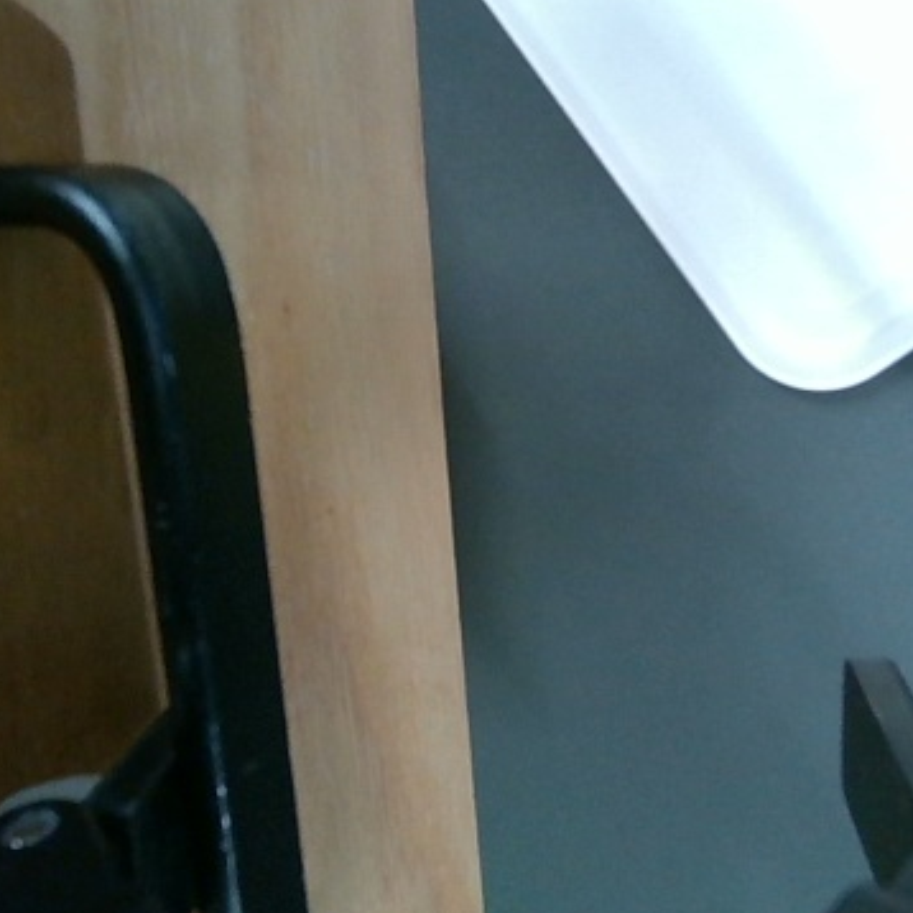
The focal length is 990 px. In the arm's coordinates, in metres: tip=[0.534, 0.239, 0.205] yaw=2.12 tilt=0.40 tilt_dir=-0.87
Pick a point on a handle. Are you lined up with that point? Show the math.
Handle: at (174, 493)
Going straight down, the gripper lands at: (817, 380)
Offset right in the image ≈ -0.022 m
Offset up in the image ≈ 0.044 m (measured parallel to the ground, though from here the point appears below the landing spot)
Image right, in the arm's axes = (cos(yaw), sin(yaw)) = (cos(2.12), sin(2.12)) = (-0.522, 0.853)
Image up, in the arm's axes = (-sin(yaw), cos(yaw)) = (-0.853, -0.522)
Move = offset right × image right + offset up × image up = -0.022 × (-0.522, 0.853) + 0.044 × (-0.853, -0.522) = (-0.026, -0.042) m
Goal = tip + move = (0.534, 0.239) + (-0.026, -0.042) = (0.508, 0.197) m
Distance to move = √((-0.026)² + (-0.042)²) = 0.049 m
Lined up (within 0.02 m)? 0.049 ≥ 0.02, so no
